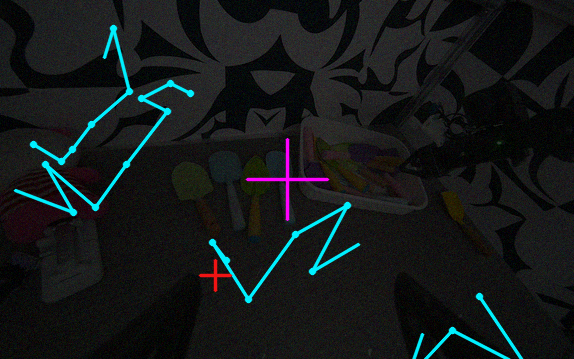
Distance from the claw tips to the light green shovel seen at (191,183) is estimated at 17 inches.
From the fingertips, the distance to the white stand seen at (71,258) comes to 16 inches.
